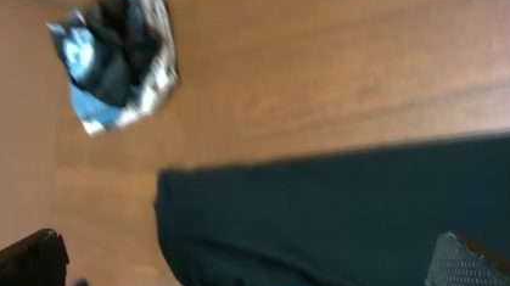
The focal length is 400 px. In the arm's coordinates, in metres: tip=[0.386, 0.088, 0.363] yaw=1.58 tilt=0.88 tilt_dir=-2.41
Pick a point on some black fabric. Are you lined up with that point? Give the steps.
Black fabric: pixel (315, 229)
Where the gripper would land if it went straight down: (491, 202)
Offset right in the picture ≈ -0.195 m
Offset up in the picture ≈ -0.039 m
Picture right, in the arm's axes = (cos(yaw), sin(yaw)) = (cos(1.58), sin(1.58)) = (-0.009, 1.000)
Picture up, in the arm's axes = (-sin(yaw), cos(yaw)) = (-1.000, -0.009)
Move = offset right * picture right + offset up * picture up = -0.195 * (-0.009, 1.000) + (-0.039) * (-1.000, -0.009) = (0.041, -0.195) m
New position = tip + move = (0.386, 0.088) + (0.041, -0.195) = (0.427, -0.107) m
Distance to move = sqrt(0.041^2 + (-0.195)^2) = 0.199 m
Lined up (within 0.02 m)? 0.199 >= 0.02, so no
